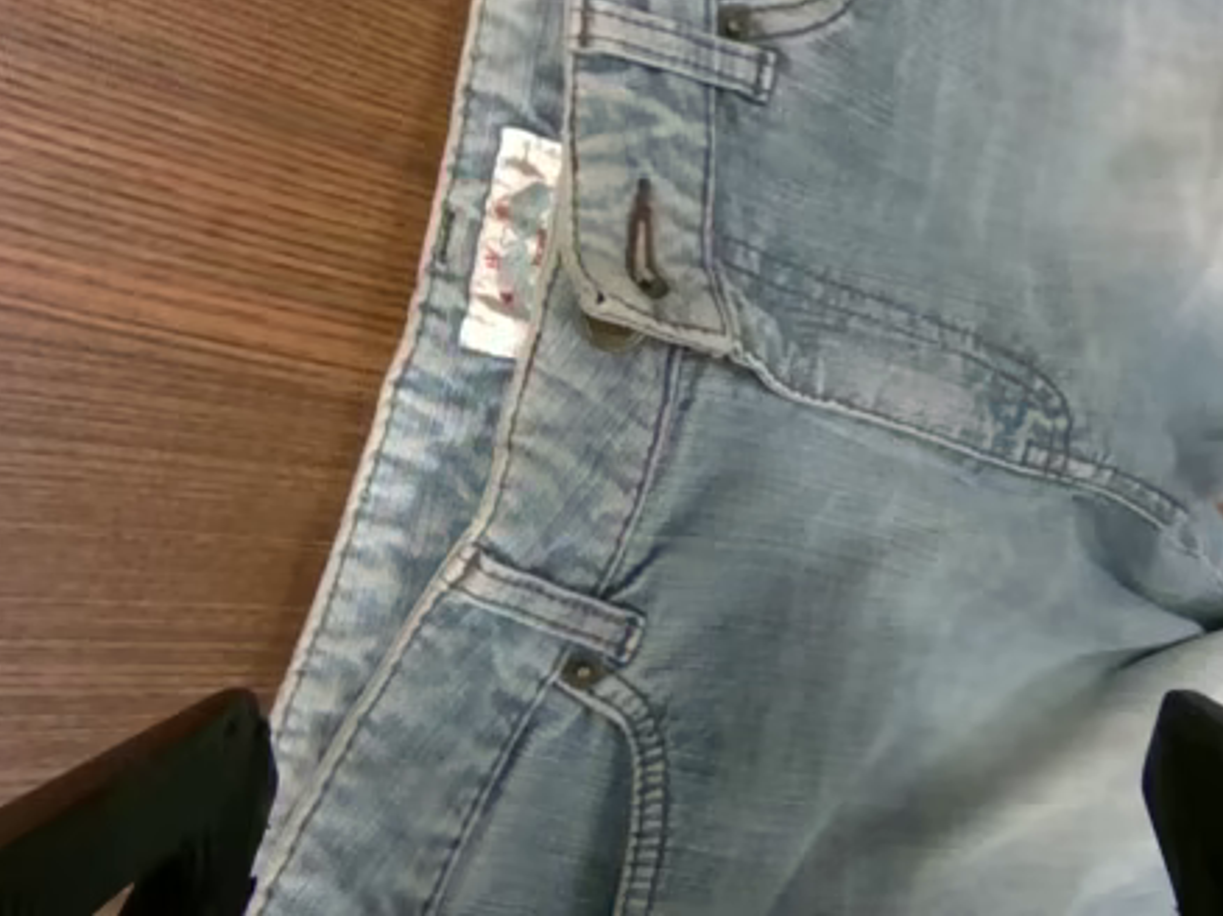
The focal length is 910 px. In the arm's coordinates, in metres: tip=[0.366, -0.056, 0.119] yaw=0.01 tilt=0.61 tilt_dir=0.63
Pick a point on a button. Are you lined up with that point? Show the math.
Button: at (582, 674)
Where the gripper would land if it went straight down: (425, 500)
Error right in the image ≈ 0.038 m
Error up in the image ≈ -0.050 m
Image right, in the arm's axes = (cos(yaw), sin(yaw)) = (cos(0.01), sin(0.01)) = (1.000, 0.010)
Image up, in the arm's axes = (-sin(yaw), cos(yaw)) = (-0.010, 1.000)
Move = error right * image right + error up * image up = 0.038 * (1.000, 0.010) + (-0.050) * (-0.010, 1.000) = (0.038, -0.050) m
Target = tip + move = (0.366, -0.056) + (0.038, -0.050) = (0.404, -0.106) m
Distance to move = sqrt(0.038^2 + (-0.050)^2) = 0.063 m
Lined up (within 0.02 m)? 0.063 >= 0.02, so no
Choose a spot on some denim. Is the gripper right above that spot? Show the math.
Denim: at (791, 571)
Where the gripper would land if it went straight down: (425, 500)
Error right in the image ≈ 0.106 m
Error up in the image ≈ -0.032 m
Image right, in the arm's axes = (cos(yaw), sin(yaw)) = (cos(0.01), sin(0.01)) = (1.000, 0.010)
Image up, in the arm's axes = (-sin(yaw), cos(yaw)) = (-0.010, 1.000)
Move = error right * image right + error up * image up = 0.106 * (1.000, 0.010) + (-0.032) * (-0.010, 1.000) = (0.106, -0.031) m
Target = tip + move = (0.366, -0.056) + (0.106, -0.031) = (0.472, -0.087) m
Distance to move = sqrt(0.106^2 + (-0.031)^2) = 0.110 m
Lined up (within 0.02 m)? 0.110 >= 0.02, so no
